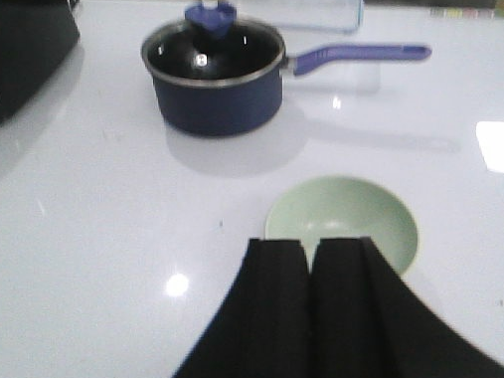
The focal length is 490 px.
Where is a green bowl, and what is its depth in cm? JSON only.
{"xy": [343, 218], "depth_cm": 49.5}
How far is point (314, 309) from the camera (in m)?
0.09
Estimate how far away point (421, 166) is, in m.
0.57
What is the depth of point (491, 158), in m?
0.58
